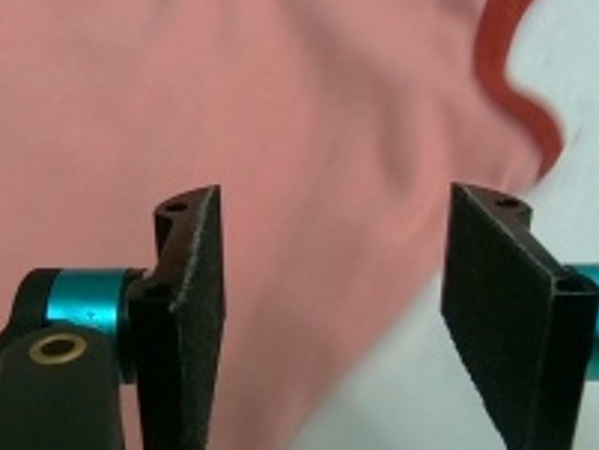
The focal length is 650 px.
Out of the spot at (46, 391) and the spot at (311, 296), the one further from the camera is the spot at (311, 296).
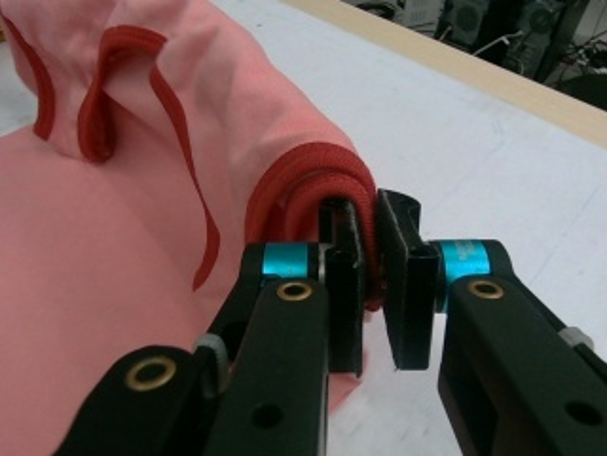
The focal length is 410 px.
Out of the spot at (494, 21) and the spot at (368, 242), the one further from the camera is the spot at (494, 21).
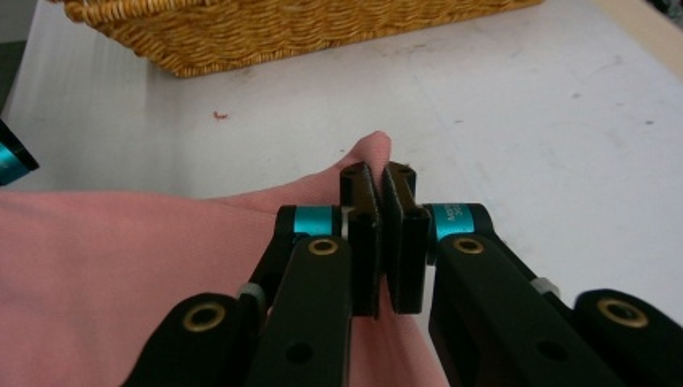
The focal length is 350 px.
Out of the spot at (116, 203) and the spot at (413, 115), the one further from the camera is the spot at (413, 115).
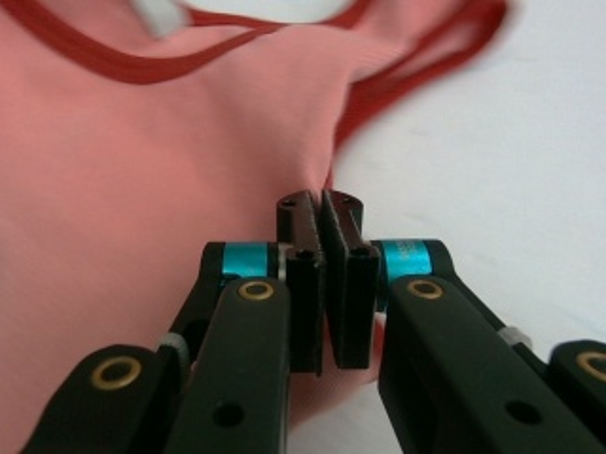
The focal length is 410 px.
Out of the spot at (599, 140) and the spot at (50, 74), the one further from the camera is the spot at (599, 140).
